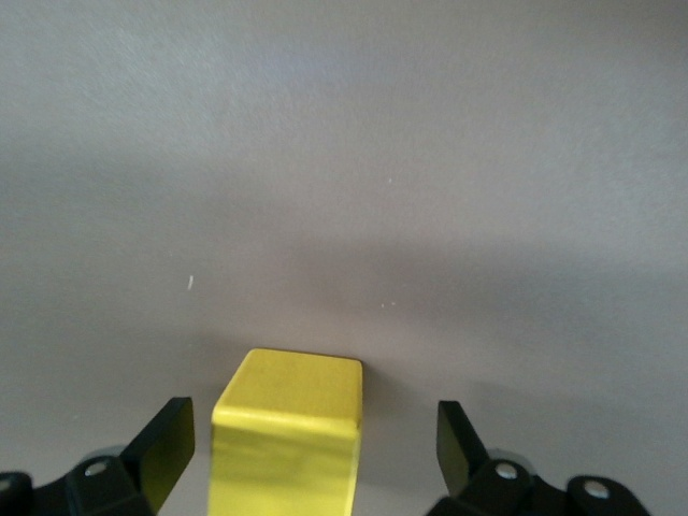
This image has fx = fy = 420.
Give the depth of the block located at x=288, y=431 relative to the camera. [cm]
Roughly 13.4 cm
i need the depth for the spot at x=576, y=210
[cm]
Roughly 16.5 cm
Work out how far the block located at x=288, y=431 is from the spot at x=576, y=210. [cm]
Roughly 13.7 cm
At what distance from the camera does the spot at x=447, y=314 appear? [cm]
Roughly 17.5 cm
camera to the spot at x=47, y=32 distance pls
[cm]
Roughly 15.8 cm
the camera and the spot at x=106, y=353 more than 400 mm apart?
No
